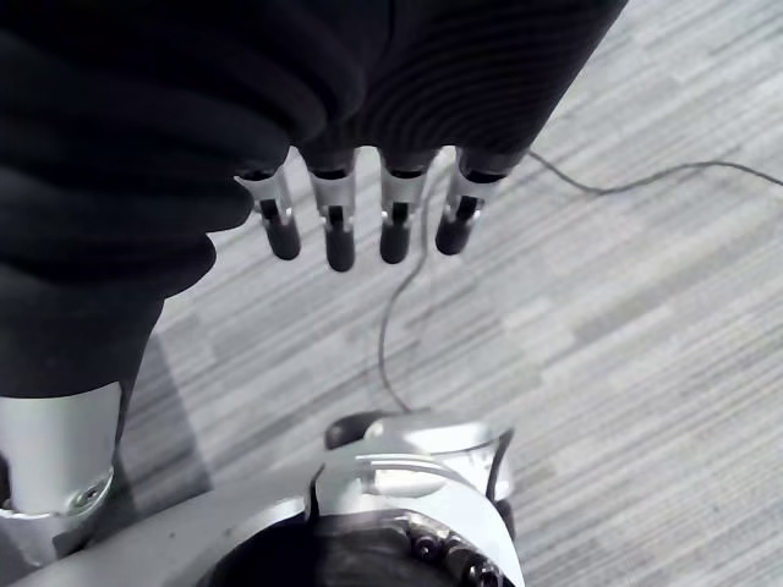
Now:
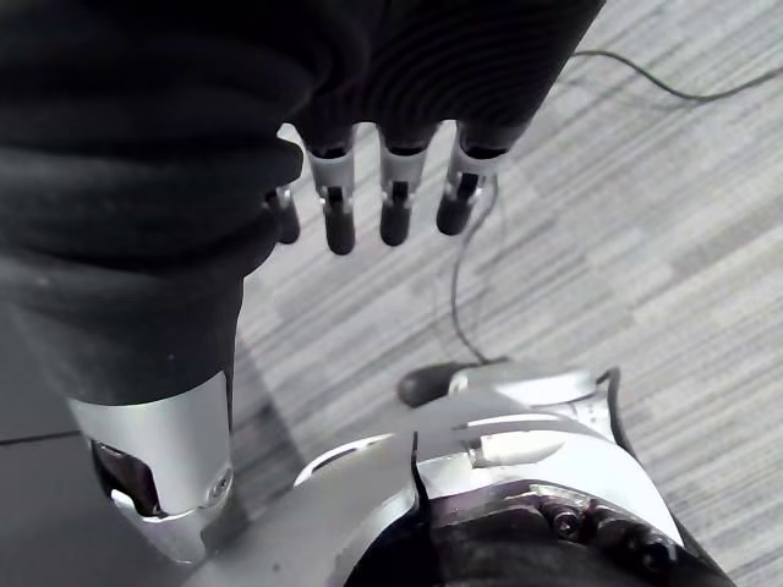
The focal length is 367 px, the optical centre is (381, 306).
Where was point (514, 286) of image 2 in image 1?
[439, 342]
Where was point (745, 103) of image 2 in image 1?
[637, 198]
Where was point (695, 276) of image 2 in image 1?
[593, 344]
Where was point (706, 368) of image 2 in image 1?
[603, 428]
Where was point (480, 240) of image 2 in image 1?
[409, 297]
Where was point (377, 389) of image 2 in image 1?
[304, 435]
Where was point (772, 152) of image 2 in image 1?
[659, 240]
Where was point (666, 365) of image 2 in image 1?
[568, 423]
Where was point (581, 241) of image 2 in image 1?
[498, 305]
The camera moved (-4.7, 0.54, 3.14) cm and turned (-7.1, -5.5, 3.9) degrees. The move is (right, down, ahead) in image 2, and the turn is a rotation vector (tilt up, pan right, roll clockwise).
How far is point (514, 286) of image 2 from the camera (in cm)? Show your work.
Same point in image 1: (439, 342)
Lens distortion: small
Corrected for the turn = (439, 342) rotated by (7.1, 5.5, -3.9) degrees = (476, 291)
Disparity in x = 476 - 514 = -38 px
Pixels from centre = 476 - 381 = 95 px
Depth = (focal length * move right - pixels from centre * move ahead) / disparity = (367 * (-4.7) - 95 * 3.14) / (-38) = (-1724.9 - 298.3) / (-38) = -2023.2 / (-38) = 53.2 cm
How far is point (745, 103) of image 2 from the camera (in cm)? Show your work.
Same point in image 1: (637, 198)
Lens distortion: too large to triangulate
Depth ~ 47.5 cm
